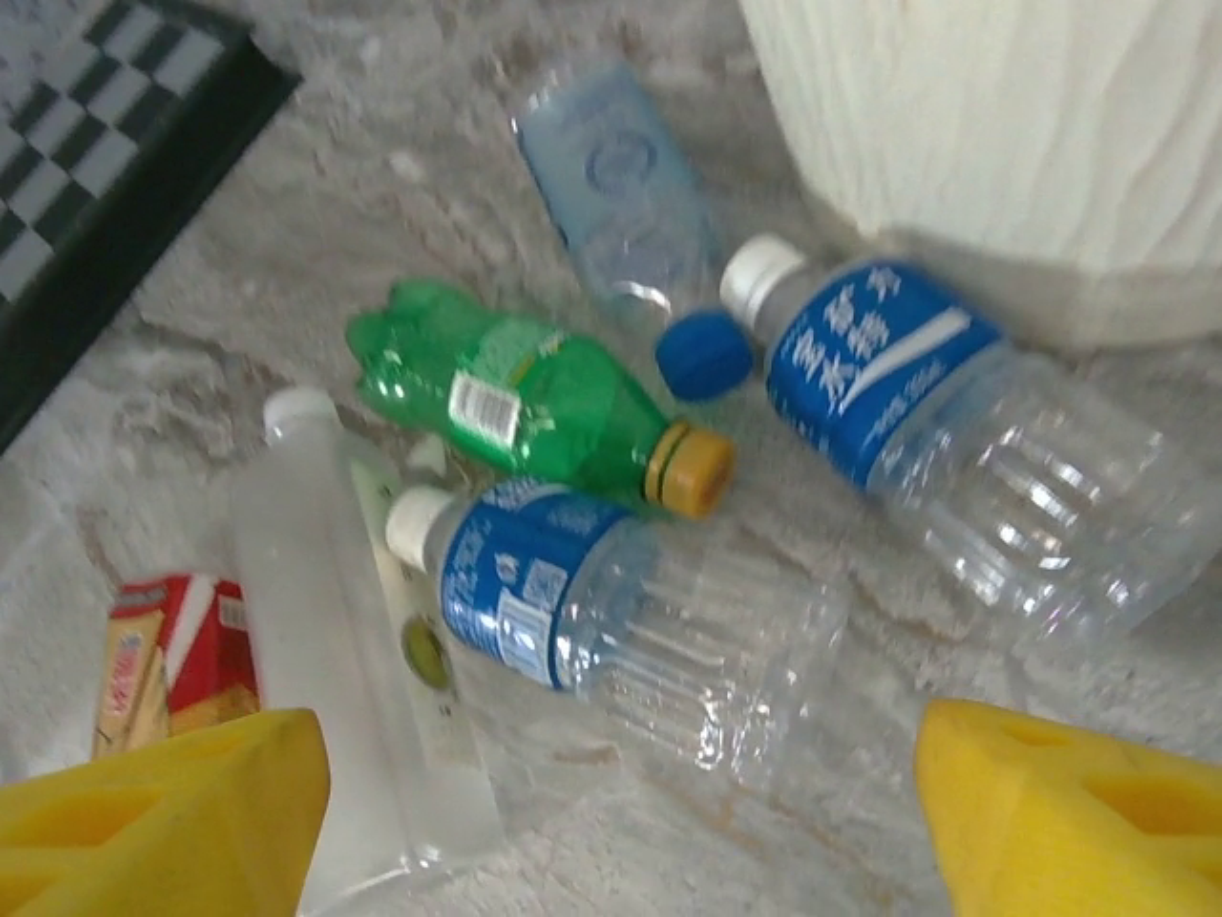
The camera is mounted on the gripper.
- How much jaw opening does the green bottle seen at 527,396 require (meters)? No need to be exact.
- 0.05 m or so.
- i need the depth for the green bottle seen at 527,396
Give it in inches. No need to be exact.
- It's 10 in away.
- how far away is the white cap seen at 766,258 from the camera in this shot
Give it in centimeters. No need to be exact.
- Roughly 25 cm.
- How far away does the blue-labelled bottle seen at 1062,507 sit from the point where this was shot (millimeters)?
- It's 183 mm away.
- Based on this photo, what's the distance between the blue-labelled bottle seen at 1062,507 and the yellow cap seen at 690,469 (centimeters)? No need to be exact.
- My estimate is 10 cm.
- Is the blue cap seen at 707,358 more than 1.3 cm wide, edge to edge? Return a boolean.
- true
